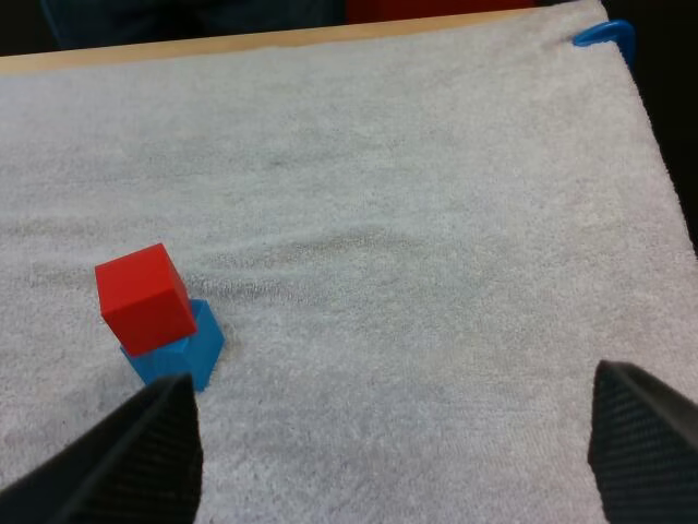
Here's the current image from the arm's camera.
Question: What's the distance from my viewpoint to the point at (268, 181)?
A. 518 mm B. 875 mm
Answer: A

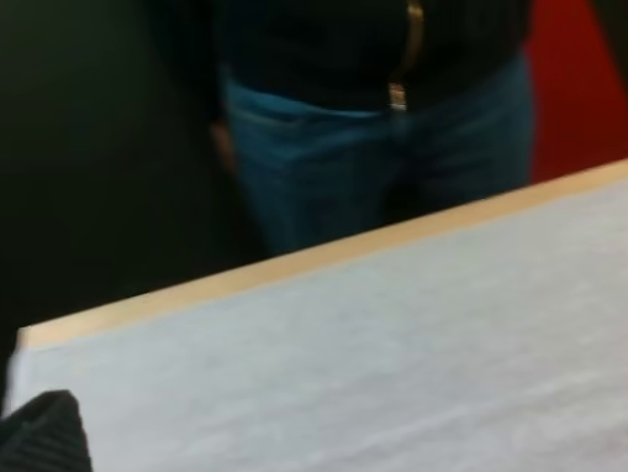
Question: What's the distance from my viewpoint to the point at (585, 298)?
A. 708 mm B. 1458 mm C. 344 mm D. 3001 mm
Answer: A

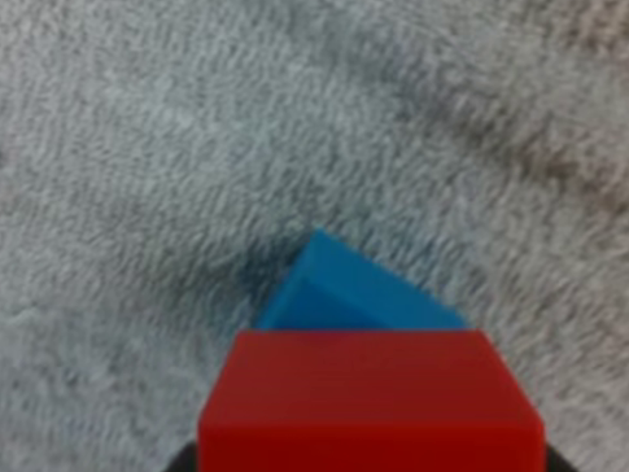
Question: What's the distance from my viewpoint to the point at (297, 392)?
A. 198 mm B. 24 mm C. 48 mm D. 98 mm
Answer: D

